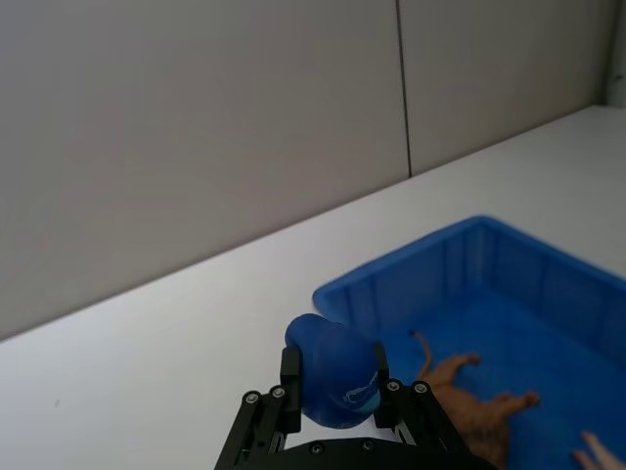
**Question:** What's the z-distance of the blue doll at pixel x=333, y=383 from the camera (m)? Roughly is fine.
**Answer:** around 0.15 meters

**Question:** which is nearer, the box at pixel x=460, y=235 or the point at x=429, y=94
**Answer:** the box at pixel x=460, y=235

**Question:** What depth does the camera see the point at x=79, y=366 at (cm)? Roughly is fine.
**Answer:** around 36 centimeters

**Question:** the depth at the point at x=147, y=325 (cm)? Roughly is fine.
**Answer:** around 40 centimeters

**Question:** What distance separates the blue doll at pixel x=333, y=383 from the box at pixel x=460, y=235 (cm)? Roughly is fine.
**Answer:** around 22 centimeters

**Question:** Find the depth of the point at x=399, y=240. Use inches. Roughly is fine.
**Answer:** around 18 inches

